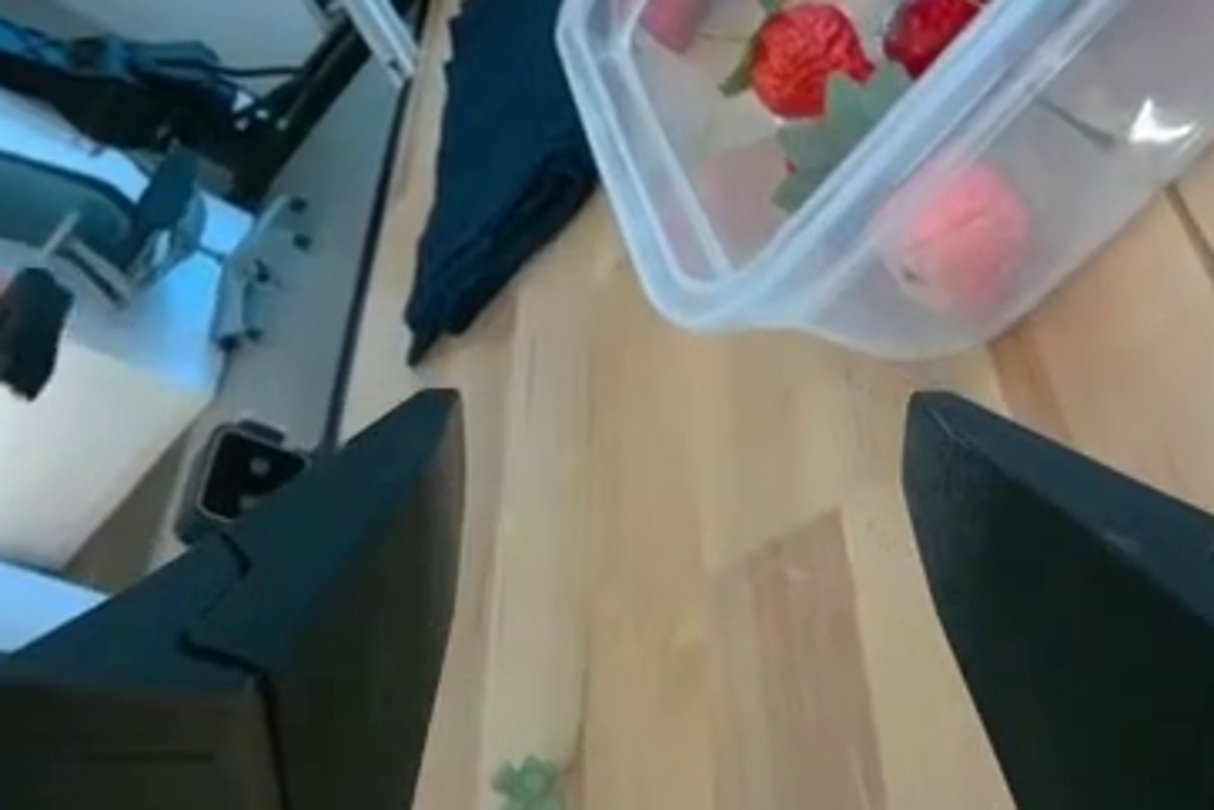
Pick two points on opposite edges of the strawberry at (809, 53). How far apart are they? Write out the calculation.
True size ≈ 3.2 cm
Edge pixels: (779, 115), (834, 5)
Size in the image = √((834 − 779)² + (115 − 5)²) = 123 px
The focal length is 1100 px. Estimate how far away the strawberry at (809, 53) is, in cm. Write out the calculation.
Depth = focal length × true size / size in the image = 1100 × 3.2 / 123 = 28.6 cm
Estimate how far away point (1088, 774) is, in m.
0.077
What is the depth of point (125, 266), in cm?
465.3
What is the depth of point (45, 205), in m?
4.520
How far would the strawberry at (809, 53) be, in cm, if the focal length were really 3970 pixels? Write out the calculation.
Depth = focal length × true size / size in the image = 3970 × 3.2 / 123 = 103.3 cm
